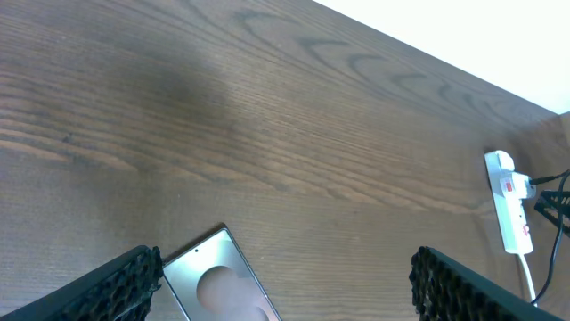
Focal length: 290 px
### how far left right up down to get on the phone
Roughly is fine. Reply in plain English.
Aligning the claw with the phone in the gripper frame takes 7 centimetres to the left and 18 centimetres down.

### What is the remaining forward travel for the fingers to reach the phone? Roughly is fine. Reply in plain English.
The approach depth from the fingertips to the phone is about 14 centimetres.

